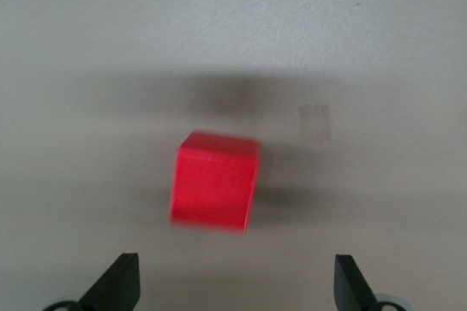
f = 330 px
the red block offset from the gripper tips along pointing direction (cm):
3.7
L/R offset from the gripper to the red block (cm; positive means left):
1.6
